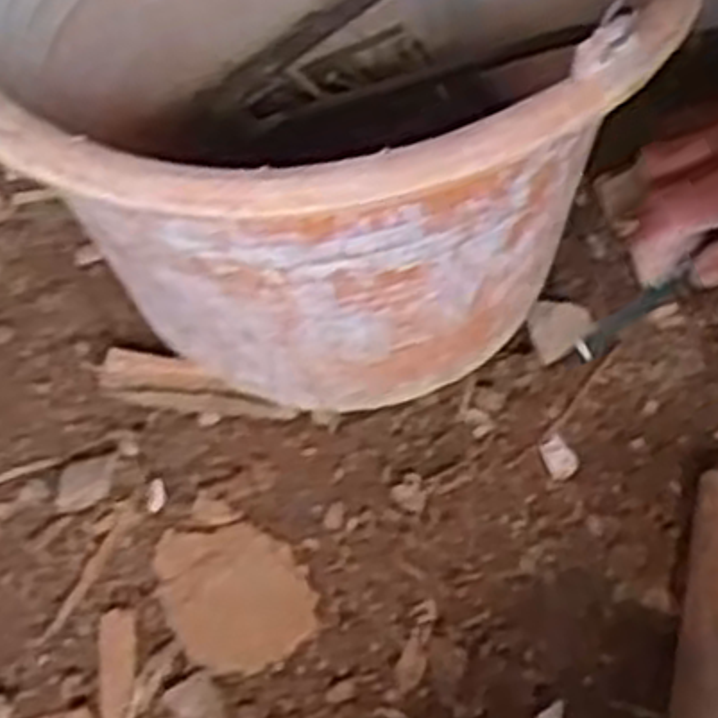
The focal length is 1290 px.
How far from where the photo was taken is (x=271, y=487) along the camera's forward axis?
22.64 inches

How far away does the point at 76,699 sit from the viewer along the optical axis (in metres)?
0.531

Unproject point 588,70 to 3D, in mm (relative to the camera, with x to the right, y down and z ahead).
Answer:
(72, -91, 397)

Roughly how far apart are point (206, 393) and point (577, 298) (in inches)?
7.03

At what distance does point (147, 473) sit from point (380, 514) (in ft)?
0.333

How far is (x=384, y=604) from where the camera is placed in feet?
1.796

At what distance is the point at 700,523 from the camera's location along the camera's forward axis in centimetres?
53.5

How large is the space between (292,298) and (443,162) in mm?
106

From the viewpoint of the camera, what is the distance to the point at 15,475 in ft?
1.910

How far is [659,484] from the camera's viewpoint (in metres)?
0.563

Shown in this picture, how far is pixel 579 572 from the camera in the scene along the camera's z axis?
546 millimetres

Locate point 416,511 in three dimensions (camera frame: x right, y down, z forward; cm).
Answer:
(2.6, 6.4, 56.8)

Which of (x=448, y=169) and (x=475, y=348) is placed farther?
(x=475, y=348)

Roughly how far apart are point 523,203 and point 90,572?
0.774 ft

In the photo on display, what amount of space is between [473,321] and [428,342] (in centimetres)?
2.1

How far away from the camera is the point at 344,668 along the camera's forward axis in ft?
1.751

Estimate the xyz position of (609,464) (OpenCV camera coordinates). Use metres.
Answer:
(0.111, 0.047, 0.573)

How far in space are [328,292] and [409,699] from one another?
16.8 cm

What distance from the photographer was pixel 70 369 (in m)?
0.608
